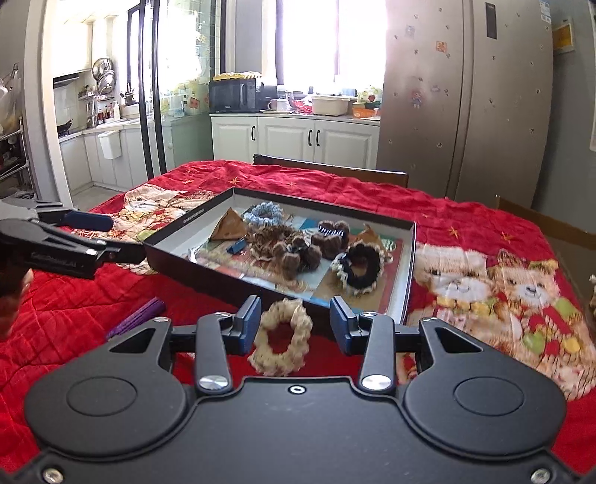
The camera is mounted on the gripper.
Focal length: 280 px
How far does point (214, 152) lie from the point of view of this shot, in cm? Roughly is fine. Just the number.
223
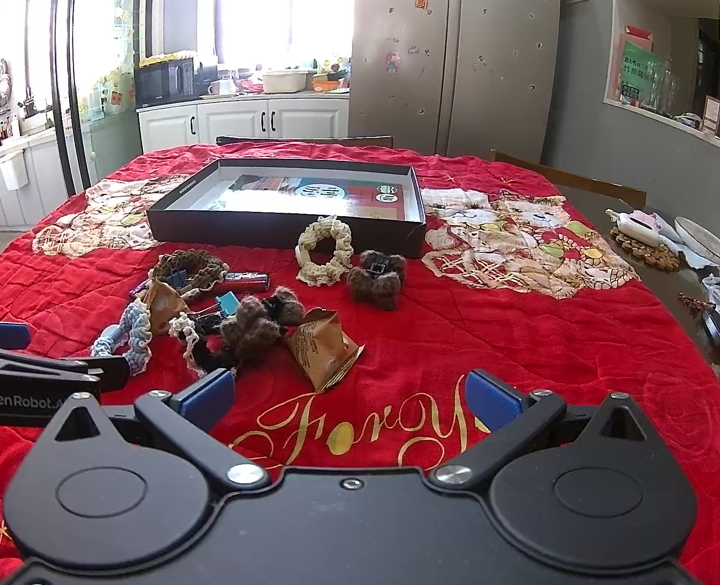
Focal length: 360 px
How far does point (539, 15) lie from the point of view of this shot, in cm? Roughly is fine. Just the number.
105
